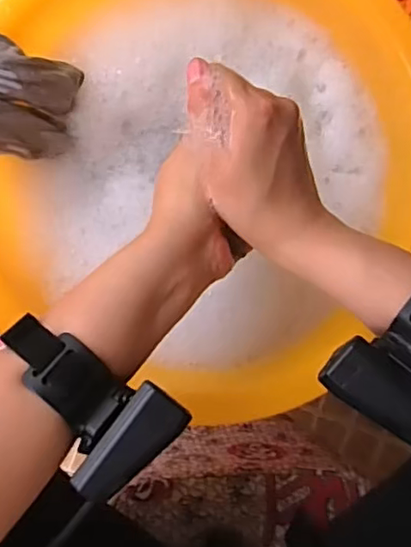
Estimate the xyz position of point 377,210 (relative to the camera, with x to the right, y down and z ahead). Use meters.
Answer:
(0.151, -0.055, 0.528)

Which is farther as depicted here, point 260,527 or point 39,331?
point 260,527

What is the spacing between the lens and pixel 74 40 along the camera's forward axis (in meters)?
0.471

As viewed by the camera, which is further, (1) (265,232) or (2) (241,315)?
(2) (241,315)

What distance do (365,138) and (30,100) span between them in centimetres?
28.4

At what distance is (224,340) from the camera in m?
0.521

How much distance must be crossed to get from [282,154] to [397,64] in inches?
6.91

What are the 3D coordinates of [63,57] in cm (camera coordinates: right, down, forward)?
(-11.3, -17.2, 47.0)

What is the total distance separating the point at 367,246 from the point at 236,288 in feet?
0.606

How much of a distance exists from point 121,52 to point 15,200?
14.8 cm

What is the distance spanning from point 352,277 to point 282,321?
7.10 inches

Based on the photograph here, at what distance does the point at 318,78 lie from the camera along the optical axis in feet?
1.712

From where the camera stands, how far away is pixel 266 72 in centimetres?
52.0

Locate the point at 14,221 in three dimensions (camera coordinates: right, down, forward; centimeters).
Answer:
(-15.4, -4.2, 48.2)

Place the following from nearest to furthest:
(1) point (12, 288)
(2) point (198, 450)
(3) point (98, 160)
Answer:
(1) point (12, 288), (3) point (98, 160), (2) point (198, 450)

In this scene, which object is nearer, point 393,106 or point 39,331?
point 39,331

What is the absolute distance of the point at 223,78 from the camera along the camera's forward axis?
1.164 ft

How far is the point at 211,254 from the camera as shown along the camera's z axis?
1.239 ft

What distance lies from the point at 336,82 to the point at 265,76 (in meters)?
0.062

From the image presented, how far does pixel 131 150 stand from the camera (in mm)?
519

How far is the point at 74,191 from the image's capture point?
50.7cm

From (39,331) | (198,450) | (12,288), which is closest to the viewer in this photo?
(39,331)

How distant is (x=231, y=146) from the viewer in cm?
34.7
